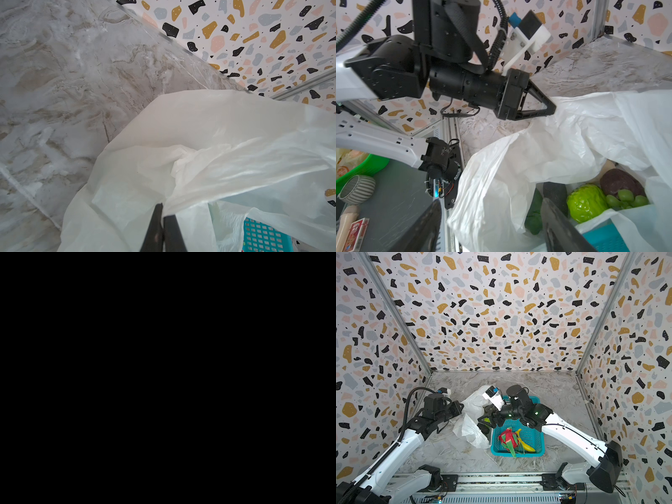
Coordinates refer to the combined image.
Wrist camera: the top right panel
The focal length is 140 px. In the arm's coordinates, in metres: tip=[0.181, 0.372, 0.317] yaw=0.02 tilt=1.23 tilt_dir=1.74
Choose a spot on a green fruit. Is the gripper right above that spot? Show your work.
Green fruit: at (586, 203)
Spot straight below the gripper: (541, 243)
Gap right in the picture ~ 0.097 m
Gap up in the picture ~ 0.046 m
Picture right, in the arm's axes = (cos(yaw), sin(yaw)) = (cos(0.02), sin(0.02)) = (1.000, 0.020)
Picture up, in the arm's axes = (-sin(yaw), cos(yaw)) = (-0.020, 1.000)
Move = gap right * picture right + gap up * picture up = 0.097 * (1.000, 0.020) + 0.046 * (-0.020, 1.000) = (0.096, 0.048) m
Goal = tip + move = (0.181, 0.372) + (0.096, 0.048) = (0.277, 0.420) m
Length of the move = sqrt(0.096**2 + 0.048**2) = 0.107 m
Lined up (within 0.02 m)? 0.107 >= 0.02, so no
